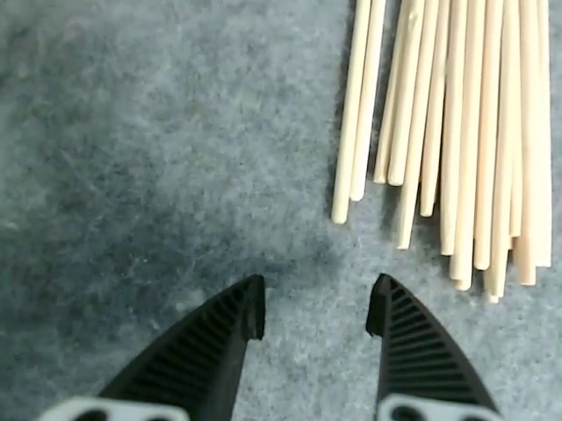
> Compute the depth of the surface at (x=455, y=306) in camera coordinates. In mm, please. Number only.
144
> Compute the depth of the surface at (x=454, y=76) in camera coordinates. In mm, please. Number only.
145
> Compute the depth of the surface at (x=165, y=172) in camera coordinates. In mm, please. Number only.
140
> Compute the depth of the surface at (x=368, y=18) in camera coordinates. In mm, please. Number only.
154
> Compute the depth of the surface at (x=90, y=174) in camera coordinates. In mm, please. Number only.
137
> Compute the depth of the surface at (x=295, y=167) in camera coordinates. In mm, please. Number only.
146
